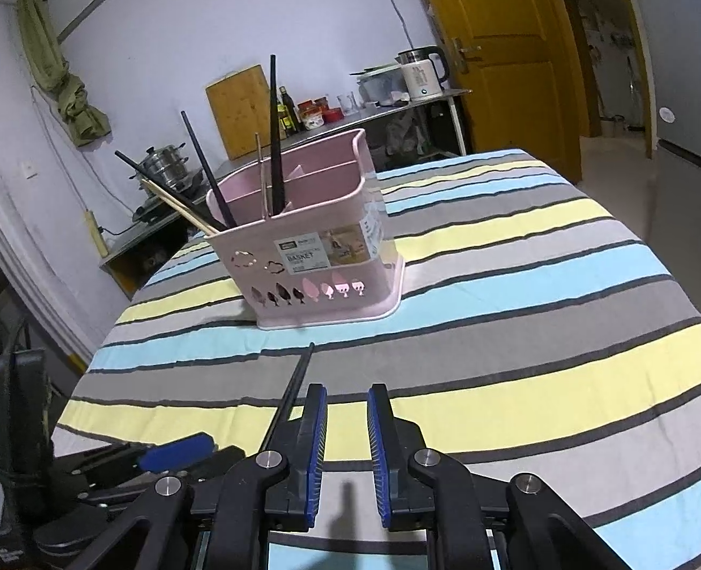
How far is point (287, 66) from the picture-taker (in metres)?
1.408

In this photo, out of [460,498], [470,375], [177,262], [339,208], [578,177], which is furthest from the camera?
[578,177]

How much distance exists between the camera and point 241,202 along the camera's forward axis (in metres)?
0.288

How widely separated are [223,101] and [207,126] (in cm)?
16.2

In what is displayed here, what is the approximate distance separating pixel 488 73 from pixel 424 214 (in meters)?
1.433

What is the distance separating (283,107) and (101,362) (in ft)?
4.882

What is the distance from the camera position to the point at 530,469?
0.450 feet

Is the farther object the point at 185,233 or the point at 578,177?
the point at 578,177

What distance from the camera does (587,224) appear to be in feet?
0.875

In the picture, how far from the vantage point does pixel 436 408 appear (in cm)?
19.0

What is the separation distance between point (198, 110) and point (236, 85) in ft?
0.789

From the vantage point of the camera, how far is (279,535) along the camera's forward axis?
0.149 metres

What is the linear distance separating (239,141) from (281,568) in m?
1.732

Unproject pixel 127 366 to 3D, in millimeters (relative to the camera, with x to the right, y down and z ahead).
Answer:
(-292, 102, 352)

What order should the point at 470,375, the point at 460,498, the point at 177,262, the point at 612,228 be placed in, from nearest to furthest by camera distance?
the point at 460,498, the point at 470,375, the point at 612,228, the point at 177,262

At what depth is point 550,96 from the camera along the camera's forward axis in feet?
4.528

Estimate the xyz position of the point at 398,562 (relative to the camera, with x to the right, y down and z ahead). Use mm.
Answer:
(25, 138, 121)

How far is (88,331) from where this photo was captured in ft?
3.473

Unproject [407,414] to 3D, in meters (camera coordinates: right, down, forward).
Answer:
(0.037, 0.081, 0.195)

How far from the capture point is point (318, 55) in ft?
4.615

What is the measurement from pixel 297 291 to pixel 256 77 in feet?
5.120

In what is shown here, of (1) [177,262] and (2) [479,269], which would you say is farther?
(1) [177,262]

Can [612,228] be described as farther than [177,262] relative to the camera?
No
